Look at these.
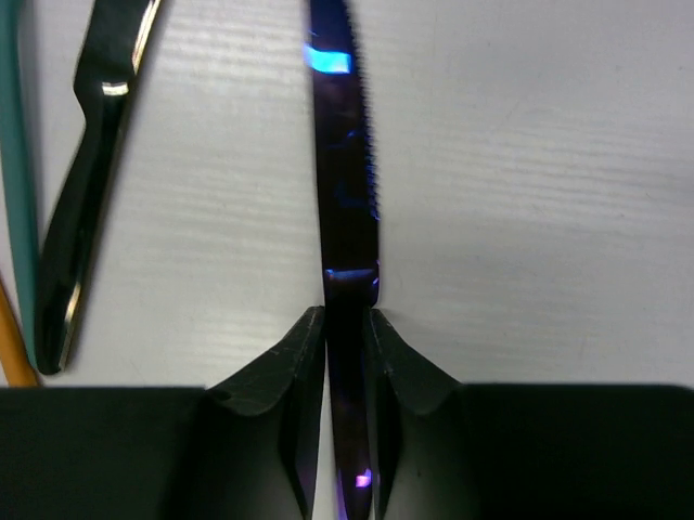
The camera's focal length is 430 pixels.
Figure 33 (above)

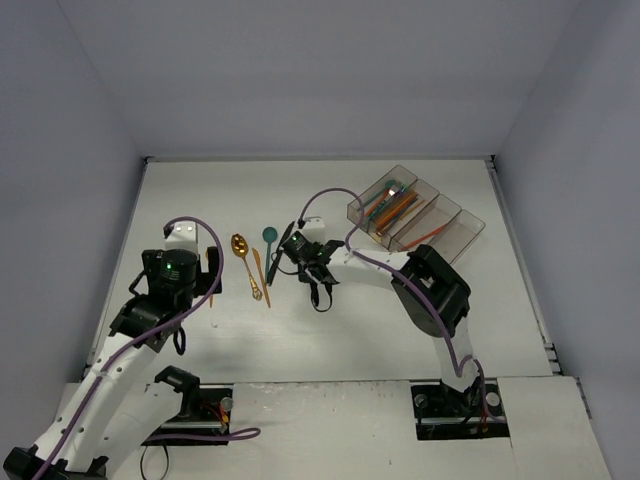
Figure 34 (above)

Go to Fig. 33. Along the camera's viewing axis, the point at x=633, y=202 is 14 cm out.
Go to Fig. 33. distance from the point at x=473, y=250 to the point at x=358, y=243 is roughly 4 cm
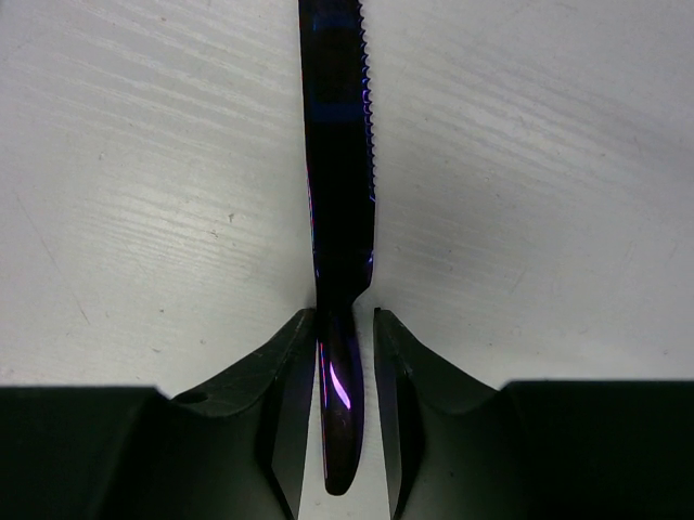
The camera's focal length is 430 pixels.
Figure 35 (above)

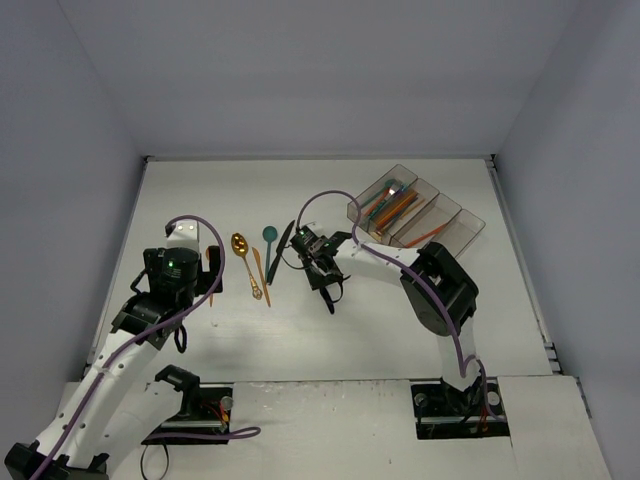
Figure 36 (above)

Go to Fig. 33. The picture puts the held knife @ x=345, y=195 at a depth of 14 cm.
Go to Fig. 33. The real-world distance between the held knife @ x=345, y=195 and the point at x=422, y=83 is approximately 4 cm.
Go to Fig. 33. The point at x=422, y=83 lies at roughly 13 cm from the camera.
